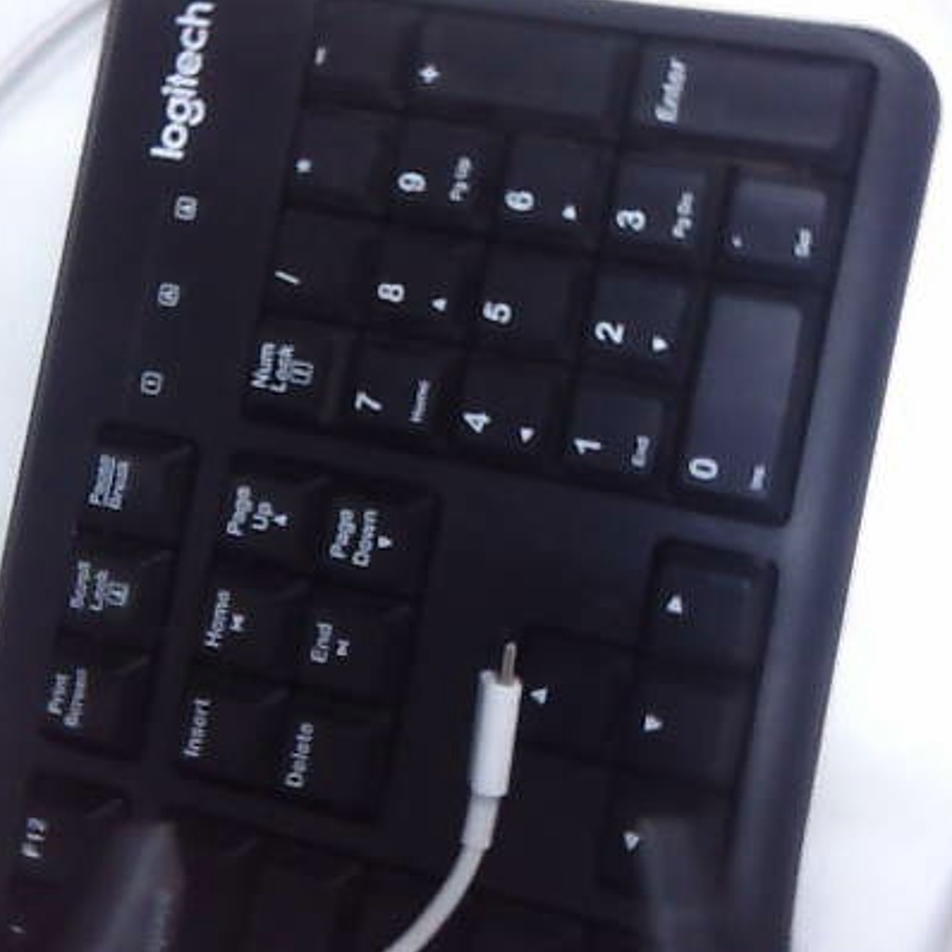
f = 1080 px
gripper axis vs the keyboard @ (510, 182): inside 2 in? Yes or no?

Yes.

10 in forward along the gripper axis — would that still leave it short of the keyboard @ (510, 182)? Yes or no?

No.

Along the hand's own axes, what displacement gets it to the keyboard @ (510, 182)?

Right 0.4 in / up 0.9 in / forward 4.3 in.

